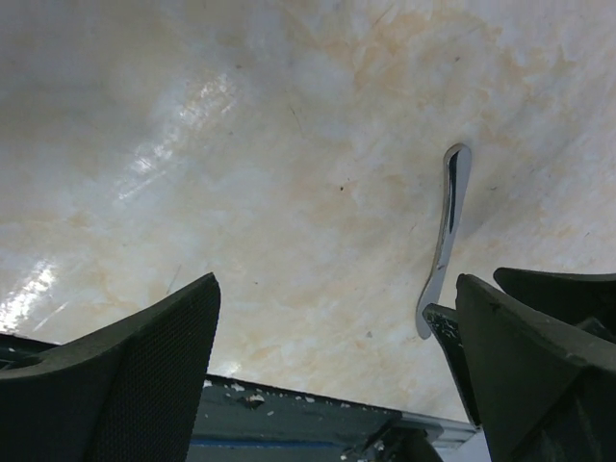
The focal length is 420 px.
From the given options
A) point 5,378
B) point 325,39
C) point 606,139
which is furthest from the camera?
point 606,139

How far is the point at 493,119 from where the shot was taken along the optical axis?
25.1 cm

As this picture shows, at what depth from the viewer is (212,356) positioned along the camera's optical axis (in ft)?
0.909

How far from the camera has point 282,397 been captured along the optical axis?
35.1cm

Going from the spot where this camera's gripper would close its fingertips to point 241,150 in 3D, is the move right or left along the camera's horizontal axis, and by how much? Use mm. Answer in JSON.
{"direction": "left", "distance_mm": 41}

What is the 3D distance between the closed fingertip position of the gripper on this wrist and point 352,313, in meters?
0.178

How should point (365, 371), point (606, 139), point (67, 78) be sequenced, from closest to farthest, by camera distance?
point (67, 78) < point (606, 139) < point (365, 371)

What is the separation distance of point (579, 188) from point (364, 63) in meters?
0.283

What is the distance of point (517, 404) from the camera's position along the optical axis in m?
0.094

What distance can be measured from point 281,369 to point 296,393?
51 mm

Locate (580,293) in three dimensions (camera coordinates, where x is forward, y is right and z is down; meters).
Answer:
(0.248, 0.172, 0.039)

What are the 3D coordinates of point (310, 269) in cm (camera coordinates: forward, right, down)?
(26.4, 0.2, 2.5)

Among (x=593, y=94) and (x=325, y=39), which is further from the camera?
(x=593, y=94)

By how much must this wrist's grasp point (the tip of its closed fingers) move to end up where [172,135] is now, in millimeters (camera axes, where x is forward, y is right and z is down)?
(24, -65, -58)

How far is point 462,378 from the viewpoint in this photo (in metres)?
0.249

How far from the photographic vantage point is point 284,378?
337mm

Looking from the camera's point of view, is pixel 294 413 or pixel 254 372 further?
pixel 294 413

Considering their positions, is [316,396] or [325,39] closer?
[325,39]

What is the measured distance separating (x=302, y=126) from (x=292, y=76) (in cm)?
2.5

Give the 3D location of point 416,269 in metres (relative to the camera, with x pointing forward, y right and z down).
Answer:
(0.321, 0.085, 0.030)

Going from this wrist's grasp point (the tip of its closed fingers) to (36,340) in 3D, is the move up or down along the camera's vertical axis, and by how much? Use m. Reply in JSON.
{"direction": "down", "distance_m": 0.033}

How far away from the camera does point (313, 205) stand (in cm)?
23.0

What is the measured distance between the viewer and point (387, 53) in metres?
0.190

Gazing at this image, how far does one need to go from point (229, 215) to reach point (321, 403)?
25.9cm

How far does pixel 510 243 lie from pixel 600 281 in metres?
0.130

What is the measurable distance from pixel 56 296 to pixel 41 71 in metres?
0.104

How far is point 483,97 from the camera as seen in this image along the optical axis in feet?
0.770
